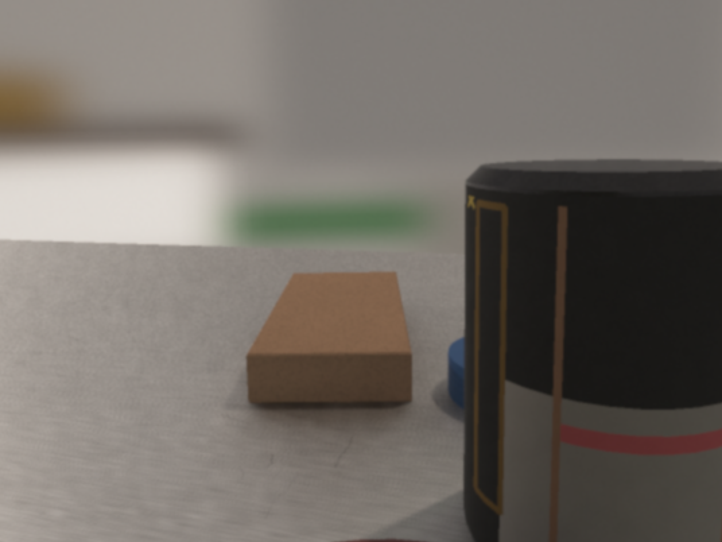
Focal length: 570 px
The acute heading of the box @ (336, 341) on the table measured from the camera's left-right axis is 89 deg.
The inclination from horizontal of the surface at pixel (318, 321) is 0 deg.
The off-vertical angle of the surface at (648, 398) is 0 deg.
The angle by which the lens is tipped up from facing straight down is 77 deg.
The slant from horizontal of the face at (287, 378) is 90 deg.
